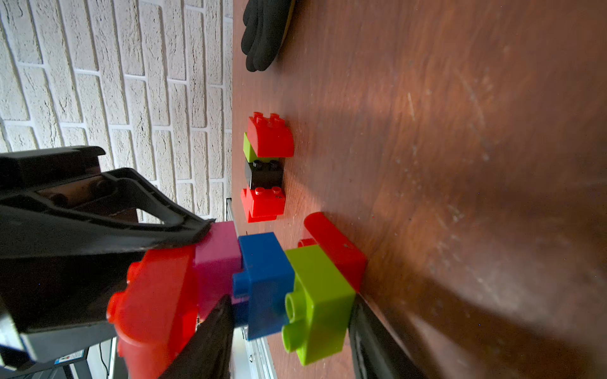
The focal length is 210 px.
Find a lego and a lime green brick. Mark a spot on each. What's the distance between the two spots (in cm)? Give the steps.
Lego: at (264, 282), depth: about 8.6 cm
Lime green brick: at (319, 302), depth: about 7.8 cm
Difference in the image plane: about 2.1 cm
Depth difference = 8.6 - 7.8 = 0.8 cm
Total distance = sqrt(difference in the image plane^2 + depth difference^2) = sqrt(2.1^2 + 0.8^2) = 2.2 cm
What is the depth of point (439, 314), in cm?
7.0
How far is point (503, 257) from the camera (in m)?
0.05
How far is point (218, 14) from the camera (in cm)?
53.5
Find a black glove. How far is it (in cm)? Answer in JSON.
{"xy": [266, 17], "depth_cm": 16.0}
